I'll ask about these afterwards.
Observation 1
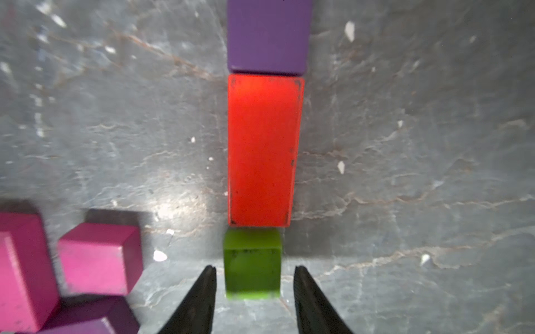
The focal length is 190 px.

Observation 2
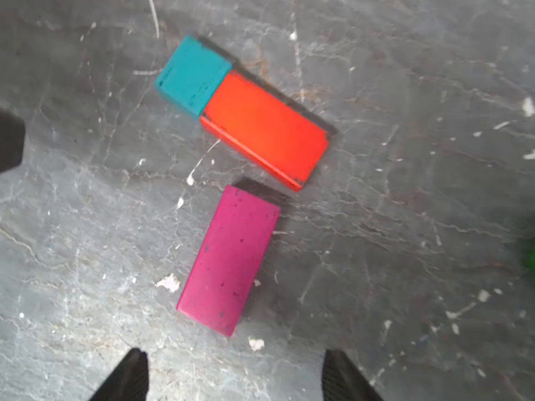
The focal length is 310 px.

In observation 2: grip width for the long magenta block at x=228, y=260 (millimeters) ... 29
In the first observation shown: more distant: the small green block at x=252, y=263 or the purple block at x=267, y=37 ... small green block
